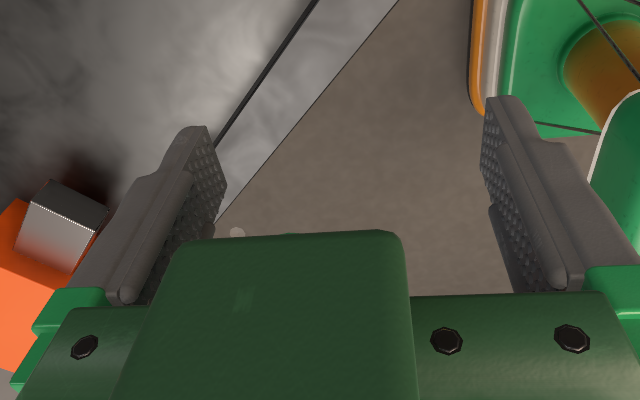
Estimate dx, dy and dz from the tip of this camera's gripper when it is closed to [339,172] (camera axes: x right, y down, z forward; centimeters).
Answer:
(6.1, -7.9, 140.0)

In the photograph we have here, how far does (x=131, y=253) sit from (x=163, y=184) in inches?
1.09

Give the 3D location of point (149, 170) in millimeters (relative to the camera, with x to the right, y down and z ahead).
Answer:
(-198, -34, 507)

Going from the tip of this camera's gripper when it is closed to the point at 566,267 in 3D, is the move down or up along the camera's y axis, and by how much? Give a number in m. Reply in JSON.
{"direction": "down", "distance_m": 0.033}

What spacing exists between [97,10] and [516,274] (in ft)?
1.377

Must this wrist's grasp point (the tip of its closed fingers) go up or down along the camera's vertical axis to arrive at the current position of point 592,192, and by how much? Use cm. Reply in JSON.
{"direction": "down", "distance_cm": 1.8}

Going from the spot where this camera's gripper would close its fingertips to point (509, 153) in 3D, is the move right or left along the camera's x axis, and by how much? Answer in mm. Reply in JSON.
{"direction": "right", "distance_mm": 42}

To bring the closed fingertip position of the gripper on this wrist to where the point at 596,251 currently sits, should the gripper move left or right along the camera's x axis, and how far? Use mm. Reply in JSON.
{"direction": "right", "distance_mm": 46}

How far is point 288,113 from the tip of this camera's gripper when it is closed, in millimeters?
252

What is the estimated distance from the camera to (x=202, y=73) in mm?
423

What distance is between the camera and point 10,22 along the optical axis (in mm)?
405

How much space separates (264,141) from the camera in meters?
0.421

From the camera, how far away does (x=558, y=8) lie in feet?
2.881

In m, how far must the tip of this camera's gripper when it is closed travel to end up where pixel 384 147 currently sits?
1.343

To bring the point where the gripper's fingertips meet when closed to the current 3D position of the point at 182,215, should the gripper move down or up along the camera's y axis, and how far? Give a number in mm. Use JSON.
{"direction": "down", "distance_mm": 24}

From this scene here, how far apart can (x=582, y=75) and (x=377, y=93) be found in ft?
2.002

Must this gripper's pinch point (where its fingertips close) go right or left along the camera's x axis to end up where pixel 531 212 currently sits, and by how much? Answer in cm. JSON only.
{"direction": "right", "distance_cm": 3.9}

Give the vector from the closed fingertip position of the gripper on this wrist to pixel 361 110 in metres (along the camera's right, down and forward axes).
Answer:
(0.124, -0.266, 1.234)

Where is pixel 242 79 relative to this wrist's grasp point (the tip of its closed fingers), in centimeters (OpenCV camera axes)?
(-8.4, -9.8, 26.7)

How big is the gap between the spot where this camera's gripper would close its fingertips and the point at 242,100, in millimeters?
300
